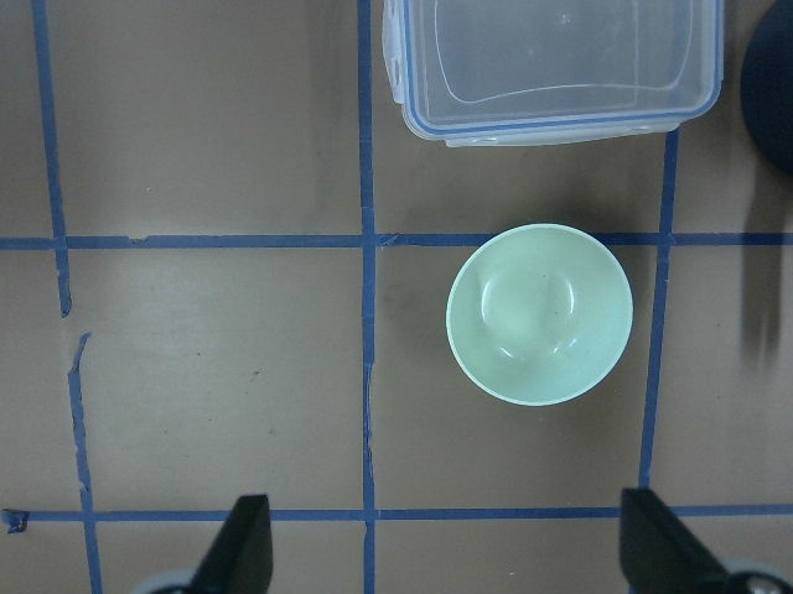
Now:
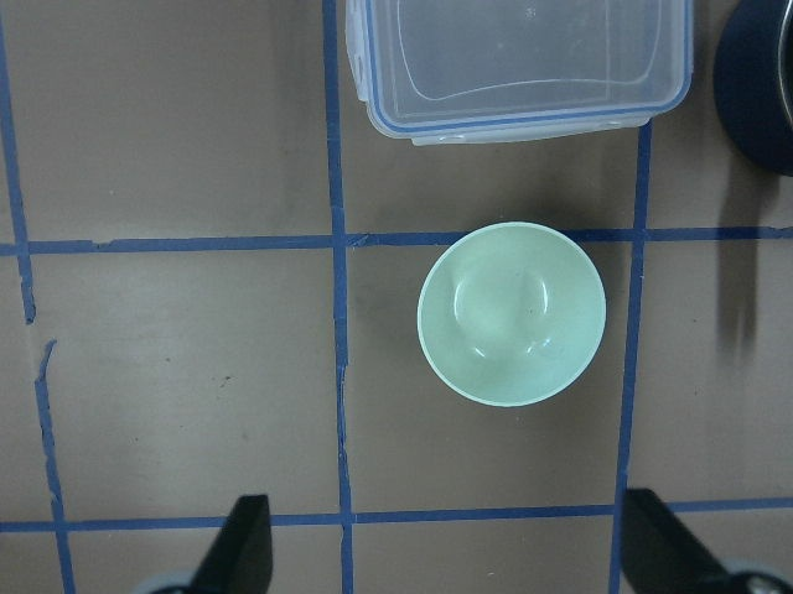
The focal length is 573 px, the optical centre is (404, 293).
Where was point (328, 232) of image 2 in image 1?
[359, 231]
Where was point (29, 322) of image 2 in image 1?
[64, 315]
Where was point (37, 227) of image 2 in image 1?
[75, 222]
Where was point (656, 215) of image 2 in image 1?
[681, 220]
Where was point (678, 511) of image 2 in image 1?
[697, 514]
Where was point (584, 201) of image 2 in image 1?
[611, 204]
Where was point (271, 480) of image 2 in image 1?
[296, 475]
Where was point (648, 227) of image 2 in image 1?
[674, 231]
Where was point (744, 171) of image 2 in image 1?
[770, 177]
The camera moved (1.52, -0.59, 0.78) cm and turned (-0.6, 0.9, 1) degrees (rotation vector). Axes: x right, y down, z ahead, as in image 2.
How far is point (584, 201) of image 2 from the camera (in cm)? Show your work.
Match in image 1: (611, 204)
Lens distortion: small
With the camera's turn undone = (611, 204) rotated by (0.6, -0.9, -1) degrees = (600, 195)
Shift in x = 600 - 584 = 16 px
Pixels from centre = 600 - 404 = 196 px
Depth = (focal length × move right - pixels from centre × move ahead) / shift = (573 × 1.52 - 196 × 0.78) / 16 = (870.96 - 152.88) / 16 = 718.08 / 16 = 44.9 cm
